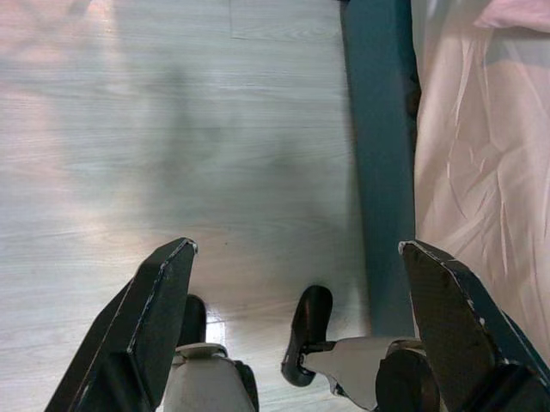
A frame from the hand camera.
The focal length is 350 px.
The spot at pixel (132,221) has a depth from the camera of 60.7 cm.
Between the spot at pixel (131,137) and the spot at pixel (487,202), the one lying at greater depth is the spot at pixel (131,137).
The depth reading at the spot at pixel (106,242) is 59.4 cm.
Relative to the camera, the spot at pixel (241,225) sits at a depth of 63.8 cm.
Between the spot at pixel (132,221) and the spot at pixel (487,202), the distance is 53.1 cm.
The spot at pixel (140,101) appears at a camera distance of 62.3 cm.
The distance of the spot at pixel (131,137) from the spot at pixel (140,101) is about 6.7 cm.
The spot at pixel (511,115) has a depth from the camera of 33.6 cm.
